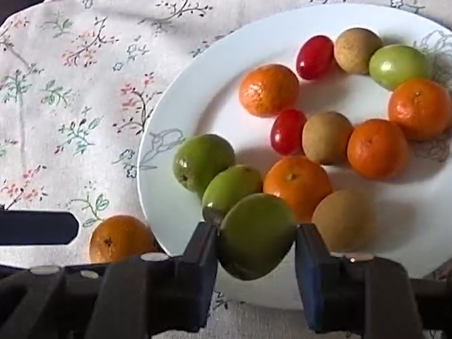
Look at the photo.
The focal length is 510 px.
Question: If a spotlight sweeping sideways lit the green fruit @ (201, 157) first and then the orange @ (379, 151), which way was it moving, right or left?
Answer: right

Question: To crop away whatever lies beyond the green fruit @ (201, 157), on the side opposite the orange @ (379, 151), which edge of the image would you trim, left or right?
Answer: left

